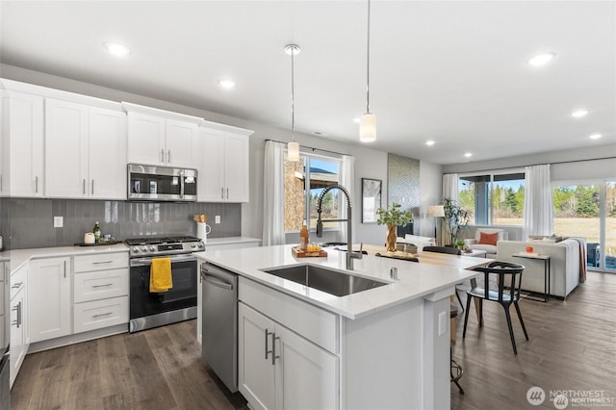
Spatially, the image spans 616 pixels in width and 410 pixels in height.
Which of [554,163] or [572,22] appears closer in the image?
[572,22]

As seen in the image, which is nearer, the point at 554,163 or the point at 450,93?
the point at 450,93

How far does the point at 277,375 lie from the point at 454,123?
4620 mm

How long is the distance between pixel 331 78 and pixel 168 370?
3.07m

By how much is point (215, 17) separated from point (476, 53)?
7.23 ft

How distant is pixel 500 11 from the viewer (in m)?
2.06

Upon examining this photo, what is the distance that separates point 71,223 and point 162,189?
0.97 m

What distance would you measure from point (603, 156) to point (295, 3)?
7.58 meters

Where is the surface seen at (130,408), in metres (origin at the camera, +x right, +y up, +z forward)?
(-1.16, -1.33, 1.96)

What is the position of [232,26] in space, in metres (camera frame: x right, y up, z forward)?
(-0.57, 1.36, 2.27)

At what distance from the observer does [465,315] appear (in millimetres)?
3236

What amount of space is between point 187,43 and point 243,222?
265cm

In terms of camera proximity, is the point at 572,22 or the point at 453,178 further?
the point at 453,178

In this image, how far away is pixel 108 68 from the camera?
2936mm

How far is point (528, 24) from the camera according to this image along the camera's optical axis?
2.20 metres

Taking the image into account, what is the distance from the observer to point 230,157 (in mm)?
4145

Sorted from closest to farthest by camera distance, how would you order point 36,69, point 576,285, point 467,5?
point 467,5 → point 36,69 → point 576,285

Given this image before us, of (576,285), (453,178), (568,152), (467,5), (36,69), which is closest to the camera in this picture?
(467,5)

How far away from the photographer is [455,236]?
8562 millimetres

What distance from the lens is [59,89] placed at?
308cm

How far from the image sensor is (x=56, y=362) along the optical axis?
254 centimetres

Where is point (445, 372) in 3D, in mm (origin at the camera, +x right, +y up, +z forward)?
(751, -919, 1638)

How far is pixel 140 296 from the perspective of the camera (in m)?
3.13
